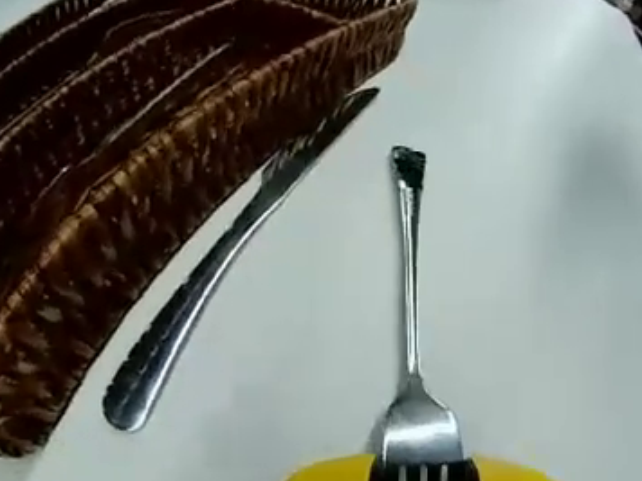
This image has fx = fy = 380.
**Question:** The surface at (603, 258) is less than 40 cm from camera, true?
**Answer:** yep

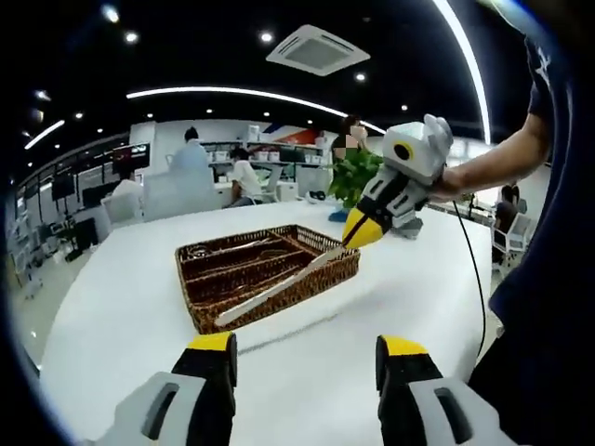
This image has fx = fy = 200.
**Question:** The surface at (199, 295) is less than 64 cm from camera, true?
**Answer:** yep

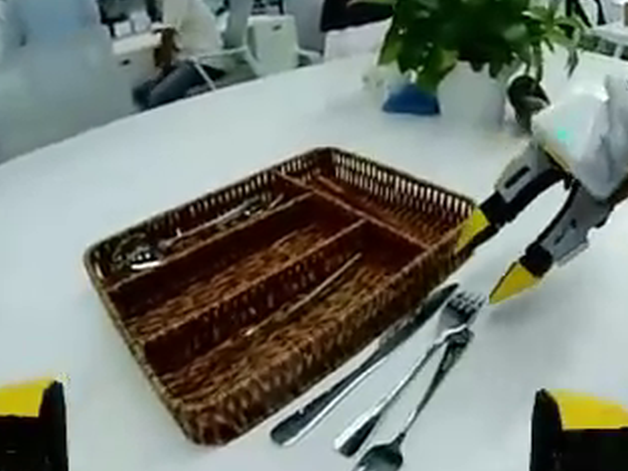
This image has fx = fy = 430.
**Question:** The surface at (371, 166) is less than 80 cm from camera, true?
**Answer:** yep

